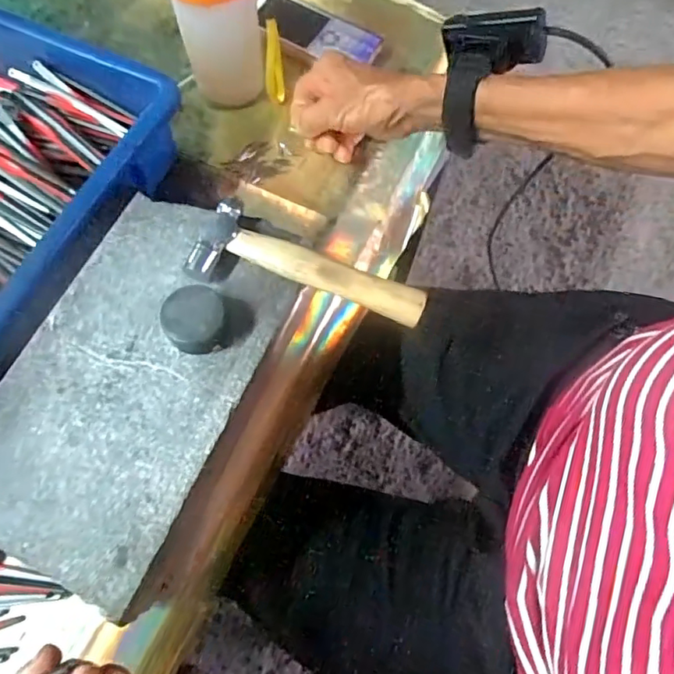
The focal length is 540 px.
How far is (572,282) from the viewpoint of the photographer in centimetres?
103.4

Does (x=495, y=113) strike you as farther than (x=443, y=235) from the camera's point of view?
No

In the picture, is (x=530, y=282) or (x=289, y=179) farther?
(x=530, y=282)

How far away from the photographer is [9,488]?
29.6 cm

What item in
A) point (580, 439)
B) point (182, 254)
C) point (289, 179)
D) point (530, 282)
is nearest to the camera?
point (580, 439)

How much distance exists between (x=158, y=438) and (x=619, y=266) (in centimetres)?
99.5

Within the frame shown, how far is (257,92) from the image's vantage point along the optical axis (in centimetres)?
46.6

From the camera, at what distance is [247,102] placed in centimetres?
46.8

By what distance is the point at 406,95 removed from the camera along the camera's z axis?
37.3cm

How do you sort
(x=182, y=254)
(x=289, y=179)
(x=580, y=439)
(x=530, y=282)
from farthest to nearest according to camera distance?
(x=530, y=282)
(x=289, y=179)
(x=182, y=254)
(x=580, y=439)

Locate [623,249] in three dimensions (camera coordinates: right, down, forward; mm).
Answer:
(563, -172, 1055)

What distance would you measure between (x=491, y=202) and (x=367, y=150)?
0.70 m

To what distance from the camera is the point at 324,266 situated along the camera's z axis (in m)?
0.34

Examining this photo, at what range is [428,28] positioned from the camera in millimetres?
507

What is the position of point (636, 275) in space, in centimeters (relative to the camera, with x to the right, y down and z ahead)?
(57.8, -11.8, 103.5)

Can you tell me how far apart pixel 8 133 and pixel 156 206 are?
4.70 inches

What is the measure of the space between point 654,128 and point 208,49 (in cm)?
33.7

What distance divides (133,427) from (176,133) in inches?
10.50

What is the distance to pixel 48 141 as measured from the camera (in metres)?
0.39

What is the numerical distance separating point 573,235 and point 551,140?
2.572ft

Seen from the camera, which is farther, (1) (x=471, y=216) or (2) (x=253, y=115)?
(1) (x=471, y=216)

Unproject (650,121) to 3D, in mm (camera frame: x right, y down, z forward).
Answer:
(182, -125, 311)

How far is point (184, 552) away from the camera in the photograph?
355 millimetres
